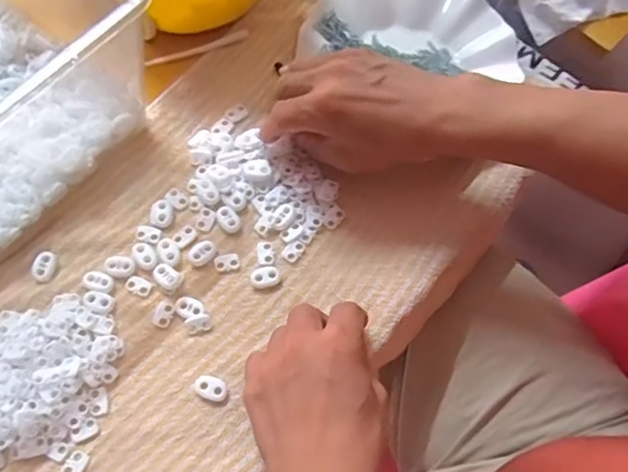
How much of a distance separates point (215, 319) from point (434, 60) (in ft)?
0.97

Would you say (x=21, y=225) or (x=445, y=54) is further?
(x=445, y=54)

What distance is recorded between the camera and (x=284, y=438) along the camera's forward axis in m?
0.30

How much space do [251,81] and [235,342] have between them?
231 millimetres

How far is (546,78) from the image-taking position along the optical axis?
0.52 m

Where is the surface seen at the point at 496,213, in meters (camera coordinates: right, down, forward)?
(0.147, -0.017, 0.462)

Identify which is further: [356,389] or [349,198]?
[349,198]

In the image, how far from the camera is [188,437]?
1.180 feet

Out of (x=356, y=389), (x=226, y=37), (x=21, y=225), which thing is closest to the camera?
(x=356, y=389)

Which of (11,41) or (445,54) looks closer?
(11,41)

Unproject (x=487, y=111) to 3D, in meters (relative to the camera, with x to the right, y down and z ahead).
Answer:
(0.112, -0.080, 0.375)

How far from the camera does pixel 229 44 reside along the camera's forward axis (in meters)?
0.49

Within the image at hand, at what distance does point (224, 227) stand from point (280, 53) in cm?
17.6

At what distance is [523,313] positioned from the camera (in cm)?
48.2

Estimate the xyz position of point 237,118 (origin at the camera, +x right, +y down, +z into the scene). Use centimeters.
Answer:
(-6.4, -9.5, 46.0)

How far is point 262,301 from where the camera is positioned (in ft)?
1.32

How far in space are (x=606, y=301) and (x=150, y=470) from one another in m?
0.37

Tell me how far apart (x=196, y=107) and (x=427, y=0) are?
0.783ft

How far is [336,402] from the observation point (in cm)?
29.2

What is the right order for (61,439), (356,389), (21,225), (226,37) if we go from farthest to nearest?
(226,37) > (21,225) > (61,439) > (356,389)

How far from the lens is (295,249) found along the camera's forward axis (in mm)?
421

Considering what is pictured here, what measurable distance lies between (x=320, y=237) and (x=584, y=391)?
0.26 metres

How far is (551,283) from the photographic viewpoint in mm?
952
